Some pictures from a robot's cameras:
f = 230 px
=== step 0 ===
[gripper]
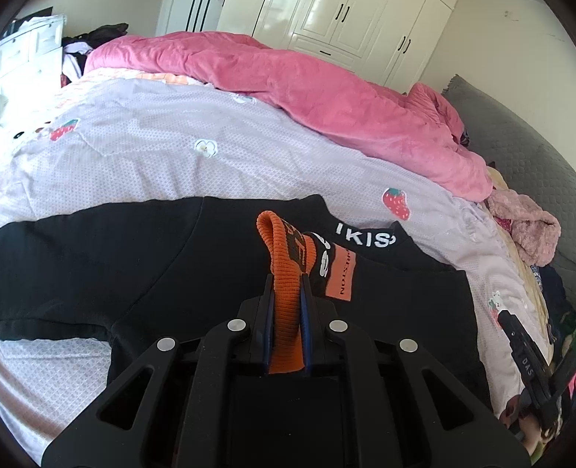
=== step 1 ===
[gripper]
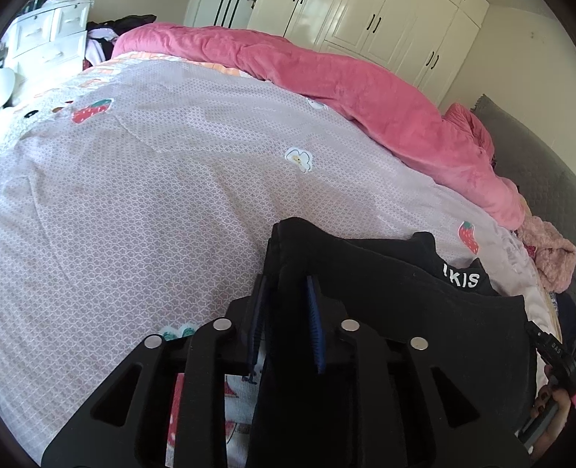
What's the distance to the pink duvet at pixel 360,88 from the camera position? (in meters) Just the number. 0.378
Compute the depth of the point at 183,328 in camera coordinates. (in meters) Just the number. 0.106
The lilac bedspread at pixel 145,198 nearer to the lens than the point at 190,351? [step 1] no
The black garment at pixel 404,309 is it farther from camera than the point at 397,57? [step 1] no
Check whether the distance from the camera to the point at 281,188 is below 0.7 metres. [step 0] yes
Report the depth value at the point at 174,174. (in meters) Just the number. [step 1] 0.160
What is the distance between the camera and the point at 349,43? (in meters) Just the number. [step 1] 1.675
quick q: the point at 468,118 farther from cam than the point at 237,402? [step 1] yes
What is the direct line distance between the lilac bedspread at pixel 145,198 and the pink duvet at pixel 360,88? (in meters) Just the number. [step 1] 0.439
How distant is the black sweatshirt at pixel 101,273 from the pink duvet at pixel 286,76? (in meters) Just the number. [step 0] 0.499
